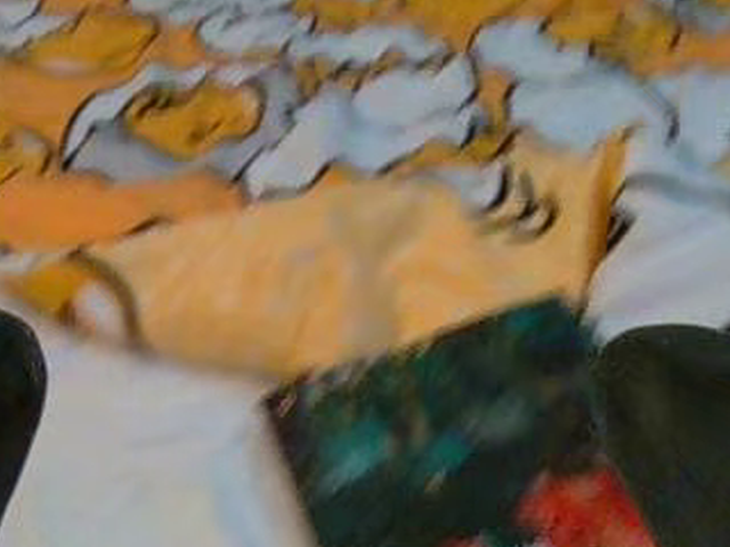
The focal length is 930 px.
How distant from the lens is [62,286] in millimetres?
454

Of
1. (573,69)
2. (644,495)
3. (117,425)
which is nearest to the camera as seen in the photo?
(644,495)

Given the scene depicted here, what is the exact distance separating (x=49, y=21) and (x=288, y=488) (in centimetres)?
62.4

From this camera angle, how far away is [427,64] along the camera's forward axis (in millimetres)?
708

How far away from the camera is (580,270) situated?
42.6cm

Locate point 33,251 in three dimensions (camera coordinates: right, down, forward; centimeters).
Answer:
(-18.0, -1.2, 48.9)

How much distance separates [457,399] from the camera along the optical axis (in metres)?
0.372

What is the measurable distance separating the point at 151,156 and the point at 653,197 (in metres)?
0.310

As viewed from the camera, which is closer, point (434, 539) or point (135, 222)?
point (434, 539)

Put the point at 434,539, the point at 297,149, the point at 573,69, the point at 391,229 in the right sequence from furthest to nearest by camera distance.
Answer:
1. the point at 573,69
2. the point at 297,149
3. the point at 391,229
4. the point at 434,539

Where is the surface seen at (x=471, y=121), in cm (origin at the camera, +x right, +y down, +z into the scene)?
(6.8, -9.9, 62.4)

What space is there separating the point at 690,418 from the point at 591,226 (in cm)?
36.4

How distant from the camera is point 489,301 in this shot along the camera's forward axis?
1.377ft

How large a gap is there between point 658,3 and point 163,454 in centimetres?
61.0

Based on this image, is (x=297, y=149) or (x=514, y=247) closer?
(x=514, y=247)

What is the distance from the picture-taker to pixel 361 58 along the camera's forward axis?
28.59 inches

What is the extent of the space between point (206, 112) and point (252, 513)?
35.9 centimetres

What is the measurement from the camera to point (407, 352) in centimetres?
39.6

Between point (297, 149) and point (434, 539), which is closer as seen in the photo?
point (434, 539)

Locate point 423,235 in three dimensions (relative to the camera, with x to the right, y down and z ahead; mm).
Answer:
(27, -18, 454)

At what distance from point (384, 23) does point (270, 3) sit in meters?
0.119

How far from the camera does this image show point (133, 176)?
568 mm

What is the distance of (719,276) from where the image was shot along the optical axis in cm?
39.9
